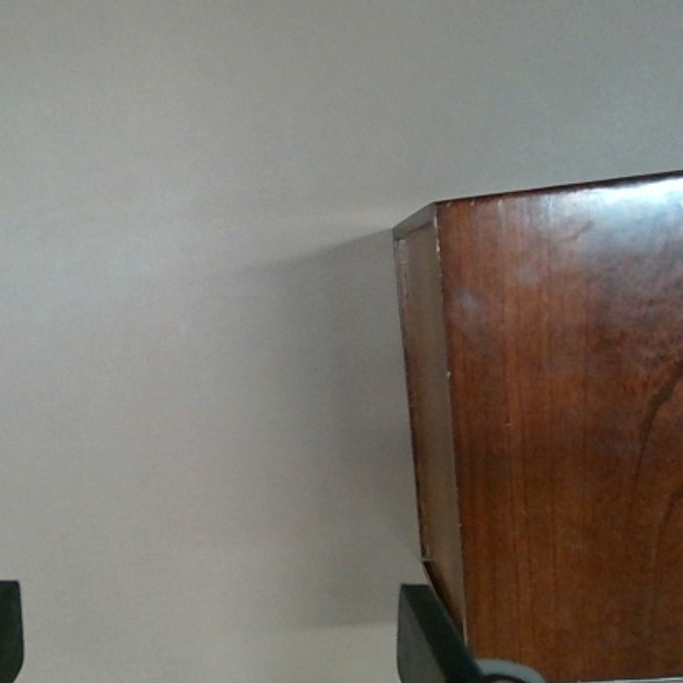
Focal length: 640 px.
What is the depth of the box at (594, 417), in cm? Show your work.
Real size ≈ 33.8 cm
Endpoints: (583, 185), (607, 679)
Size in pixels = √((607 - 583)² + (679 - 185)²) = 495 px
Distance from the camera = focal length · real size / size in pixels = 640 · 33.8 / 495 = 43.7 cm
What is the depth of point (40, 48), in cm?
62.7
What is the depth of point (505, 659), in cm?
45.0
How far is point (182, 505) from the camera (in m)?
0.680
